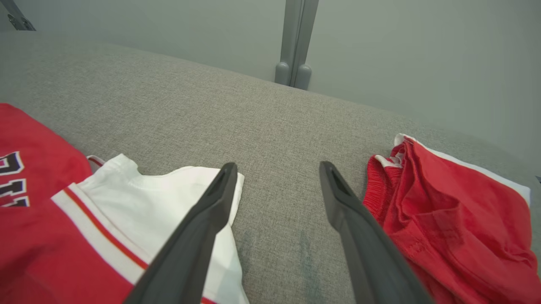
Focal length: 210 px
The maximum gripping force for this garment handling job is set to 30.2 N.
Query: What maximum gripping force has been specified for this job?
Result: The maximum gripping force specified is 30.2 N.
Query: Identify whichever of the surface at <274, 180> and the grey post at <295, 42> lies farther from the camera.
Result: grey post at <295, 42>
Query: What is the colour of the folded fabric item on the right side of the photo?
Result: The folded fabric item on the right is red with a white edge.
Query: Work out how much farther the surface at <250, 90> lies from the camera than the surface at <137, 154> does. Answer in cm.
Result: 7.5
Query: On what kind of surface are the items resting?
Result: A grey, textured, flat surface.
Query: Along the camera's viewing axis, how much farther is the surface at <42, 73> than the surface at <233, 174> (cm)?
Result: 16.4
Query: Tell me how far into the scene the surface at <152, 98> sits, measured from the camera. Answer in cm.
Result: 24.4
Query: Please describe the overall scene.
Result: Two dark gripper fingers extend over a grey textured surface. Red and white fabric, some of it bearing dark lettering outlined in white, lies on the left, and a folded piece of red and white fabric lies on the right. A pale grey panel with a narrow upright grey post stands behind the surface.
